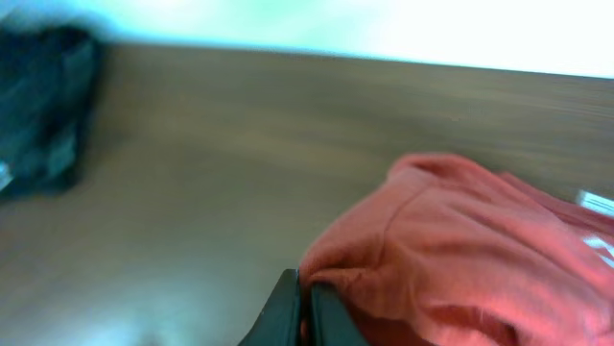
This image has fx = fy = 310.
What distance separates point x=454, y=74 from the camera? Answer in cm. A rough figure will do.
Its depth is about 34 centimetres.

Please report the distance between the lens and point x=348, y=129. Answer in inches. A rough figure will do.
Point x=348, y=129 sits about 14 inches away.

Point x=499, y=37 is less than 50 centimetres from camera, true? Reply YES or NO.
YES

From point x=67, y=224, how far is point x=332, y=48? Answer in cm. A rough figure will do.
~47 centimetres

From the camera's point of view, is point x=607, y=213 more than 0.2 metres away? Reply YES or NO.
YES

